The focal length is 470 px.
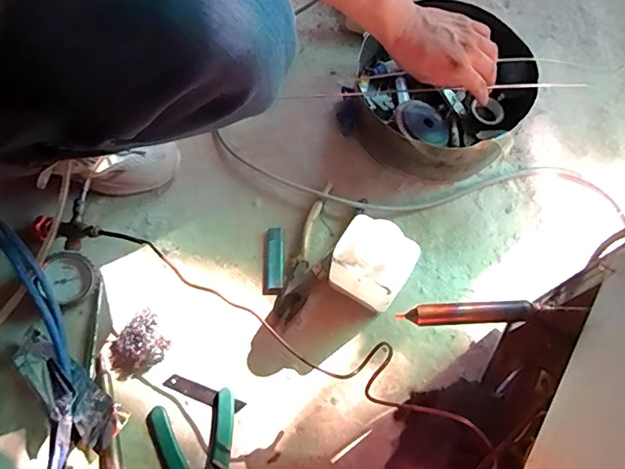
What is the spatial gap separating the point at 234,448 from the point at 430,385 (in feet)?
0.78

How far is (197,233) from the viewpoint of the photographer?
645 millimetres

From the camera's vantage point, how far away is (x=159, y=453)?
52.9 cm

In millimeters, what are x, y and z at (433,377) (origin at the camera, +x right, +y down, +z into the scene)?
(145, 171, 565)

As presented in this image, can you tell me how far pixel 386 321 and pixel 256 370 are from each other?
0.17 m

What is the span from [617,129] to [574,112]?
0.07 metres

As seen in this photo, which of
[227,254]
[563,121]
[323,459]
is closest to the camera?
[323,459]

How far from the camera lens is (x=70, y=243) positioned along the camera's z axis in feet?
1.92

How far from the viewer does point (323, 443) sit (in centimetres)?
53.9

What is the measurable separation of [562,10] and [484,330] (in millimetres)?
590

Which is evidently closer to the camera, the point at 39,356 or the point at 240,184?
the point at 39,356

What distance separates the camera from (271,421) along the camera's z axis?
1.794 feet

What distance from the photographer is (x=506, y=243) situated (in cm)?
63.5

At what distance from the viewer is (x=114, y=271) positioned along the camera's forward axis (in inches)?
24.49

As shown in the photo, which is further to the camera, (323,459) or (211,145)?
(211,145)

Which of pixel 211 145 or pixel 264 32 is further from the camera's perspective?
pixel 211 145

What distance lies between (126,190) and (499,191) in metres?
0.52

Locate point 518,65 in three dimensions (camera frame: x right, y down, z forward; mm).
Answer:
(277, -227, 629)

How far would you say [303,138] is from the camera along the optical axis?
699mm

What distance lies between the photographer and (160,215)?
0.65m

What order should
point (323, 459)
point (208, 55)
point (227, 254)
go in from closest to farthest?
point (208, 55) < point (323, 459) < point (227, 254)

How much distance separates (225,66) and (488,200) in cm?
46.7

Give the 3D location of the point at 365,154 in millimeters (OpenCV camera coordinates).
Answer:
(77, -115, 680)
